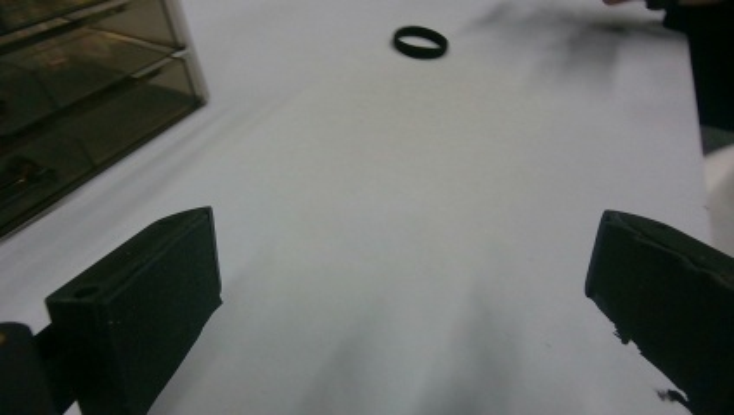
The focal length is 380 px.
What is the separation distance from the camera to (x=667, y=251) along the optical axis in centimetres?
6.8

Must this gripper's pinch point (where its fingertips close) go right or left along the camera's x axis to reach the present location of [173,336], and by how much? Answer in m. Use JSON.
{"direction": "left", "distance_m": 0.047}

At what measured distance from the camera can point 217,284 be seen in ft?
0.283

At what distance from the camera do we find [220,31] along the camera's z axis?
32.6 centimetres

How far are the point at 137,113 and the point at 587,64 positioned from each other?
1.074ft

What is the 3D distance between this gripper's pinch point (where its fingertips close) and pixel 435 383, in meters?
0.064

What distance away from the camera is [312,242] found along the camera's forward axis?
0.558 feet

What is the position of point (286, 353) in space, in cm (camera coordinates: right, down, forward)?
(-2.9, 5.3, 13.5)

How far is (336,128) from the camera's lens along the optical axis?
0.231 meters

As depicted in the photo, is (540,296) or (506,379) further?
(540,296)

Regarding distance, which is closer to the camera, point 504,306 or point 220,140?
point 504,306

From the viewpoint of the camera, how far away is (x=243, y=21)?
0.344 metres

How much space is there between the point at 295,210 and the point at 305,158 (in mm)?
40

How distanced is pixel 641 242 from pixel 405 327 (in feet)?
0.295

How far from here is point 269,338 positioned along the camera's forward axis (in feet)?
0.456

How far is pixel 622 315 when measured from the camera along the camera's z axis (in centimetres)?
7.7

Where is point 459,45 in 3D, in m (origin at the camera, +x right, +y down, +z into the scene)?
(0.079, -0.139, 0.321)

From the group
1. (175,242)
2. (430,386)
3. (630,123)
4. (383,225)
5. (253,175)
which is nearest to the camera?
(175,242)

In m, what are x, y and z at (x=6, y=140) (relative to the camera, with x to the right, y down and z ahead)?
(-0.148, -0.028, 0.154)

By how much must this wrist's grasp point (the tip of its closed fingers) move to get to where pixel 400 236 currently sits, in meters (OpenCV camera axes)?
(0.006, 0.011, 0.063)

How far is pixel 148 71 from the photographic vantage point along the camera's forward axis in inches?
7.86

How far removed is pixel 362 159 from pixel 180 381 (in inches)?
5.31

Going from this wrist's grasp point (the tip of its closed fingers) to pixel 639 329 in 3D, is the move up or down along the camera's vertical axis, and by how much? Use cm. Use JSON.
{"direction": "down", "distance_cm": 2.2}

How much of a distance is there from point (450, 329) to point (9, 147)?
19.5cm

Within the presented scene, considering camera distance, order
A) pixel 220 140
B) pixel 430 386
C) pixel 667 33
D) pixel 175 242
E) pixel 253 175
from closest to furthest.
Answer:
1. pixel 175 242
2. pixel 430 386
3. pixel 253 175
4. pixel 220 140
5. pixel 667 33

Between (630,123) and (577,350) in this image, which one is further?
(630,123)

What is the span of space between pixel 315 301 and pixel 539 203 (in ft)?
0.407
